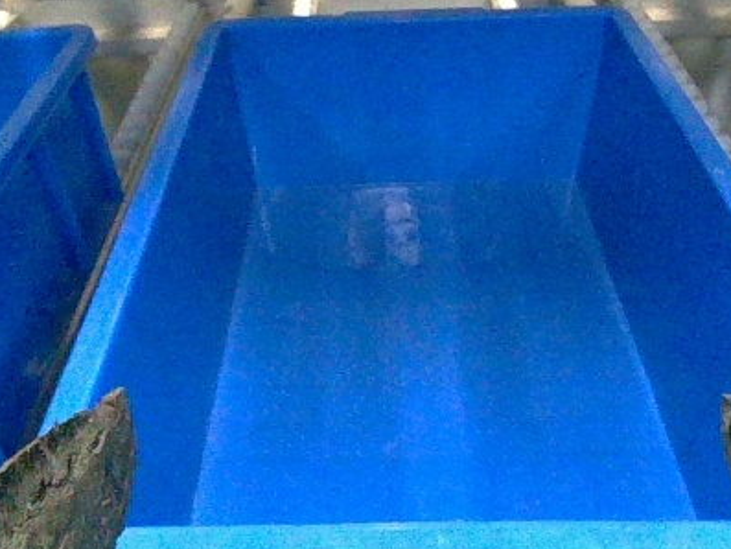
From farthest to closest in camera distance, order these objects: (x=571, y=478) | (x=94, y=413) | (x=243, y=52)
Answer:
(x=243, y=52)
(x=571, y=478)
(x=94, y=413)

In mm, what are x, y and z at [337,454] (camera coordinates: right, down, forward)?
(-19, 121, 498)

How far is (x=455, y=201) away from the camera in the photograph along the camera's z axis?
71.1 cm

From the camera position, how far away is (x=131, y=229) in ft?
1.38

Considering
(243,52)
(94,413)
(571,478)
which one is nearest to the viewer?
(94,413)

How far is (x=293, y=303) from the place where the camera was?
0.61m

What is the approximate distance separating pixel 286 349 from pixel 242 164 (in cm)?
19.7

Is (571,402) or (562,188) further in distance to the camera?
(562,188)

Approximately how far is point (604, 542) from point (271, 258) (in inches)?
17.64

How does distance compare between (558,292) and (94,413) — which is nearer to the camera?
(94,413)

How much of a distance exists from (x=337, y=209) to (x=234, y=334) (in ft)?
0.59

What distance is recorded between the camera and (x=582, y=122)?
0.69 metres

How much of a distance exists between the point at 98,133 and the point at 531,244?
39.4cm

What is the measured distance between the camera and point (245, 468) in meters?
0.49

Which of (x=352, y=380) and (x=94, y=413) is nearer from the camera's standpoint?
(x=94, y=413)

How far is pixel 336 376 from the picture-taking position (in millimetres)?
551

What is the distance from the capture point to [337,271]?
0.64m

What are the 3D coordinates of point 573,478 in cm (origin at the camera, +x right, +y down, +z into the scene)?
(13.4, 13.1, 47.5)

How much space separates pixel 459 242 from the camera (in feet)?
2.19

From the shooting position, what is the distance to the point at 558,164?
71.4cm

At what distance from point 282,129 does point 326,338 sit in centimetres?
22.8

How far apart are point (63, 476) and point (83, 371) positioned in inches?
10.68

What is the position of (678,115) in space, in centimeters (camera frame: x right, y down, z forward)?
(21.2, -10.8, 49.3)
